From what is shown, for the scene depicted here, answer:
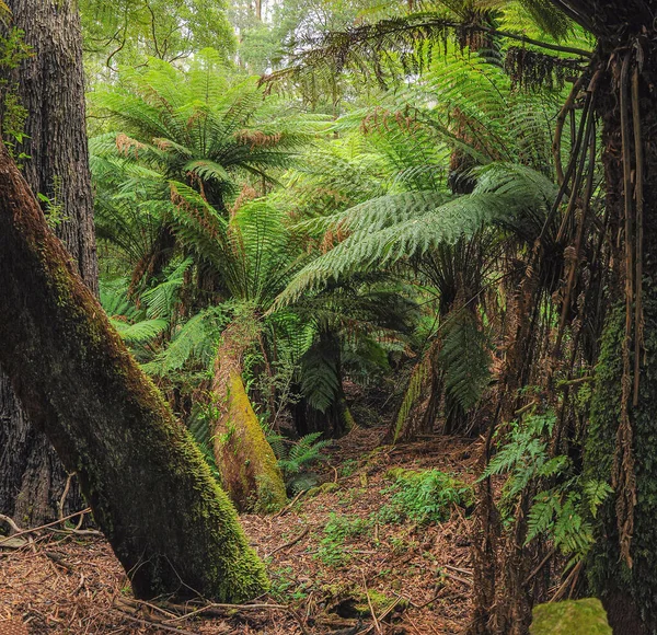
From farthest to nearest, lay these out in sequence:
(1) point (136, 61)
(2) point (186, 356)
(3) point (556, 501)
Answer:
(1) point (136, 61) > (2) point (186, 356) > (3) point (556, 501)

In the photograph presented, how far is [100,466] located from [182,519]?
343 mm

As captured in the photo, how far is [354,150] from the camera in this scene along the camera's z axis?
5.23 meters

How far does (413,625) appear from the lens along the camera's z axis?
187 centimetres

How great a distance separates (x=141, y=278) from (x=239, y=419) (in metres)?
2.38

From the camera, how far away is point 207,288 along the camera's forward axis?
4836 mm

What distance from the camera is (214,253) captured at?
4.31m

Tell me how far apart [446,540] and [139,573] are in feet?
3.85

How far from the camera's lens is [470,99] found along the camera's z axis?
328cm

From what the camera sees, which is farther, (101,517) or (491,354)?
(491,354)

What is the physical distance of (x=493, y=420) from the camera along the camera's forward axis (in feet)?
5.05

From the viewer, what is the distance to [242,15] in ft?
65.5

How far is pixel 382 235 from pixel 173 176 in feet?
9.95

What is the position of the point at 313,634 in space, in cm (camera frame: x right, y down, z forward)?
(-5, 103, 192)

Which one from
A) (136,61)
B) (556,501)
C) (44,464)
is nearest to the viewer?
(556,501)

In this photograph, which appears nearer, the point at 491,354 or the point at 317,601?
the point at 317,601

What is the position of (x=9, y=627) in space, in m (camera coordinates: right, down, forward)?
(-1.10, 1.07, 2.04)

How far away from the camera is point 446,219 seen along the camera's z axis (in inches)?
107

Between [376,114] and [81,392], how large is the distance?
206cm

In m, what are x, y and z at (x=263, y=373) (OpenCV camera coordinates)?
(-0.47, 0.41, 4.26)

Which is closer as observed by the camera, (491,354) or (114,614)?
(114,614)

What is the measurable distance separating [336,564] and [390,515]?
1.31 feet

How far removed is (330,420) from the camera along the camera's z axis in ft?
15.9
